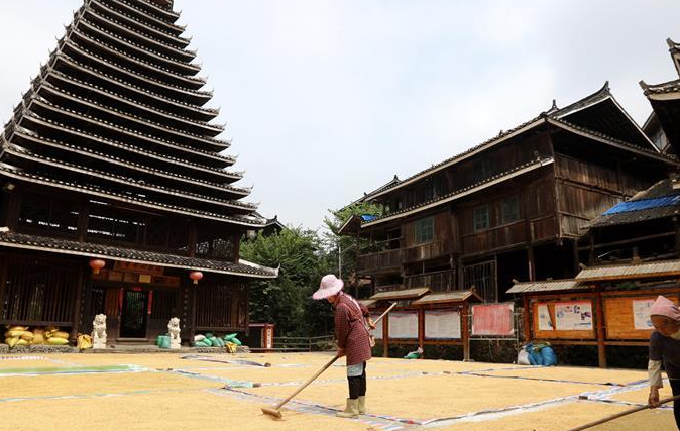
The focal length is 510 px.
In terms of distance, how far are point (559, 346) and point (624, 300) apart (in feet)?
8.91

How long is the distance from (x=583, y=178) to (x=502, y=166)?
3053mm

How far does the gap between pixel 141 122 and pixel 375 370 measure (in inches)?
687

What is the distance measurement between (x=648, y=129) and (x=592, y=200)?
10009 millimetres

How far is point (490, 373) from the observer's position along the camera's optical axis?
10336 millimetres

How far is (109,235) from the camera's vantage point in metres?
22.0

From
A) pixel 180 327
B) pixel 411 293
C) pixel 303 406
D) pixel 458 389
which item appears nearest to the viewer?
pixel 303 406

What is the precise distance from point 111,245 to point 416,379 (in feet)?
53.1

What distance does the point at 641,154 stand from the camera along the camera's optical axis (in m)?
18.2

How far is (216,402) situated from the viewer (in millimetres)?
6035

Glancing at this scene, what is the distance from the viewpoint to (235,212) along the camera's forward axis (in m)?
25.1

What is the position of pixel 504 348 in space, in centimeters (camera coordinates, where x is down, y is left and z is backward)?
(385, -479, -1446)

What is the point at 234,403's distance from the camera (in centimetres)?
598

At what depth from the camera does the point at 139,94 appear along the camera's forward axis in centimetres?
2434

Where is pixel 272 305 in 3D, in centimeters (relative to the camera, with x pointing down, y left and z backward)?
(550, 405, -3174)

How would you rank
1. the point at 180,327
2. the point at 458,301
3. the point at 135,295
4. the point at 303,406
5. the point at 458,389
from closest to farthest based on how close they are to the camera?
the point at 303,406 → the point at 458,389 → the point at 458,301 → the point at 180,327 → the point at 135,295

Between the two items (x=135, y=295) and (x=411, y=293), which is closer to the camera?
(x=411, y=293)

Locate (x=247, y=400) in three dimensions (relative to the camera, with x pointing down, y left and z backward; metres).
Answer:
(2.21, 1.09, -6.26)

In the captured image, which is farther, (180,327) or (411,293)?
(180,327)

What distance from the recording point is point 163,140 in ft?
80.5

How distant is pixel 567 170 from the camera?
17.1m

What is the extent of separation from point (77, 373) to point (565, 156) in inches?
611

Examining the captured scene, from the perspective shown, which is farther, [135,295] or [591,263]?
[135,295]
